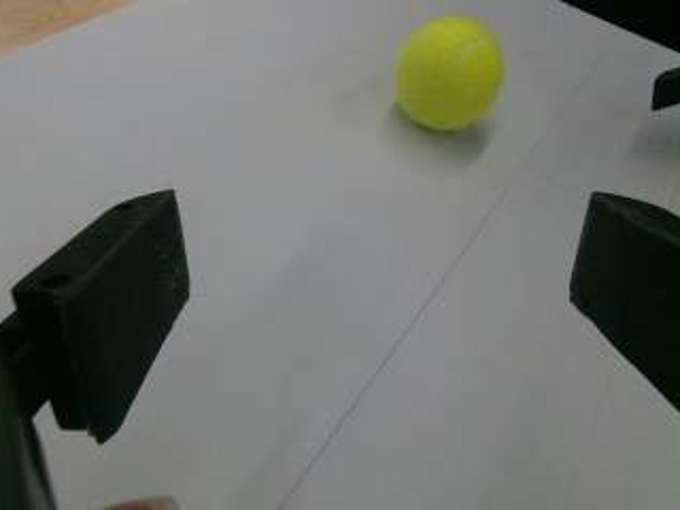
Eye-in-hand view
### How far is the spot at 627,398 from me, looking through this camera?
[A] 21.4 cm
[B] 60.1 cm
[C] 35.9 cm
A

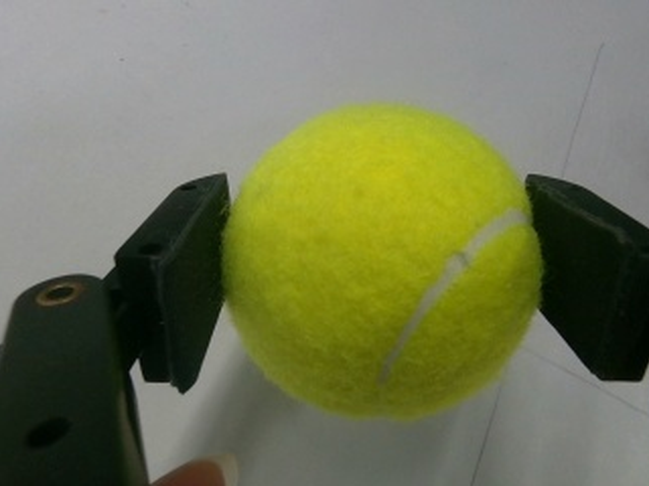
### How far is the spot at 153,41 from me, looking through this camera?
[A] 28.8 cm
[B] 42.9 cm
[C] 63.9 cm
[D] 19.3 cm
D

